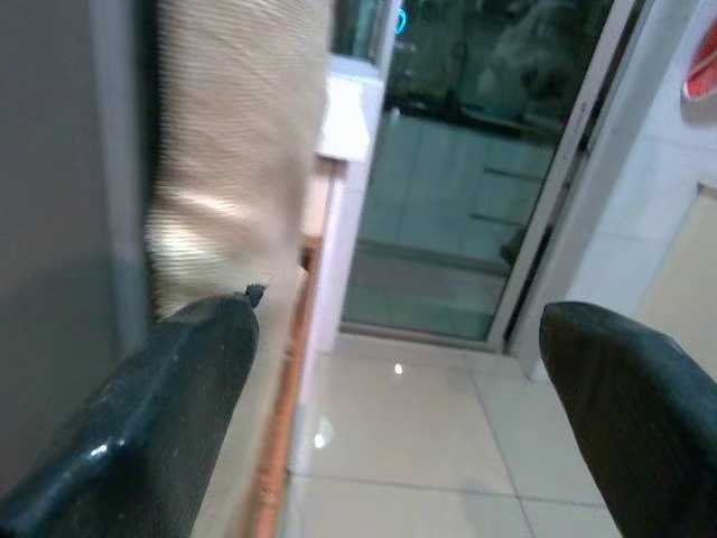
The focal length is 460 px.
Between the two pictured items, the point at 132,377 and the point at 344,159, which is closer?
the point at 132,377

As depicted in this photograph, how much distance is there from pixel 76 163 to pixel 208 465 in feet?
0.371

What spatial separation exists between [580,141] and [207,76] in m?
1.345

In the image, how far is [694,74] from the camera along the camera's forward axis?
105.7 cm

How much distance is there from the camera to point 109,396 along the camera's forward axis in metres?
0.060

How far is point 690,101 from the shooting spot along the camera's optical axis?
1.078m

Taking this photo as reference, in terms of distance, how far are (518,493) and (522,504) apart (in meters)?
0.027

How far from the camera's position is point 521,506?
1023 mm

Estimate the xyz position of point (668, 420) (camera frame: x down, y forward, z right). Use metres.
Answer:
(0.021, 0.062, 0.043)

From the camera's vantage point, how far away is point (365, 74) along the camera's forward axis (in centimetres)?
107.0

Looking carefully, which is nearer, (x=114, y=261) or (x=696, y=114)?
(x=114, y=261)

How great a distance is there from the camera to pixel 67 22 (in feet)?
0.413

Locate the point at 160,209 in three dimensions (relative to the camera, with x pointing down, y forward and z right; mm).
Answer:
(-20, 155, -68)

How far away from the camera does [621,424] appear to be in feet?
0.236

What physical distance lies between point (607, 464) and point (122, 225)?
0.494ft

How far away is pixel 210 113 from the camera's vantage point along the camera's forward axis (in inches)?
5.80

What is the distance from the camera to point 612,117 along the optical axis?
48.21 inches

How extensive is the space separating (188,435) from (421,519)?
1.045m

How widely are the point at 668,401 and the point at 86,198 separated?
0.163 metres

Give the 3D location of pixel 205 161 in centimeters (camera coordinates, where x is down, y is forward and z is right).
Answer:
(-3.6, 15.3, -5.2)

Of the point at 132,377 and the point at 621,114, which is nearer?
the point at 132,377

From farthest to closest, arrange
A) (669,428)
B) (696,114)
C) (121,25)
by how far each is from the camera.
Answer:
(696,114) → (121,25) → (669,428)

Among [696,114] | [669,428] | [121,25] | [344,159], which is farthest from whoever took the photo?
[696,114]
